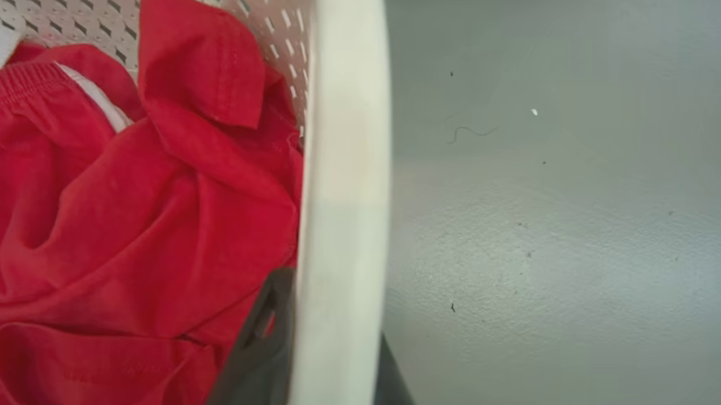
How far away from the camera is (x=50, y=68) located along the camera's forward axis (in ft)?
0.559

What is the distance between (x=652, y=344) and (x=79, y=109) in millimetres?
265

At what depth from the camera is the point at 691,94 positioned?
0.233m

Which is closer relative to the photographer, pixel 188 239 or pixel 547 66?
pixel 188 239

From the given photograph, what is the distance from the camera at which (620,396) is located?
203 mm

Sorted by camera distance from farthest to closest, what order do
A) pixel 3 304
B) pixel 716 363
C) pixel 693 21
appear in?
pixel 693 21, pixel 716 363, pixel 3 304

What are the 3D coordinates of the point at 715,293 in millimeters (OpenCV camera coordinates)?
(165, 43, 212)

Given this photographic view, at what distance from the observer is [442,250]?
0.219m

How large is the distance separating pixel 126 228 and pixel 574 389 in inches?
8.05

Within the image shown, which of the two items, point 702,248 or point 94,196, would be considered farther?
point 702,248

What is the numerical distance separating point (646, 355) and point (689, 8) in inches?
6.74

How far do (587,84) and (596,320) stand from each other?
4.49 inches

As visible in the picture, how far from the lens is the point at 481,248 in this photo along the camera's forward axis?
0.721 feet

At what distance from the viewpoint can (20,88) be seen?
162mm

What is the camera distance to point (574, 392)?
20.4 centimetres

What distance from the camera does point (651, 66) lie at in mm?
236

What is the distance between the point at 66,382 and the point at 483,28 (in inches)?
9.56

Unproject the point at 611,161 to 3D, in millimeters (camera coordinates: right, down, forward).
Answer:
(120, -19, 227)

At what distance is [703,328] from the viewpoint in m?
0.209

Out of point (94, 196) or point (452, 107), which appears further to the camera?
point (452, 107)

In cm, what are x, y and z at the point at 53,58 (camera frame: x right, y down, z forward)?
(-12.4, -5.9, 18.1)

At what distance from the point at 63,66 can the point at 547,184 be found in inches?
8.50

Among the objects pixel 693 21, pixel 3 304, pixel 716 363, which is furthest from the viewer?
pixel 693 21
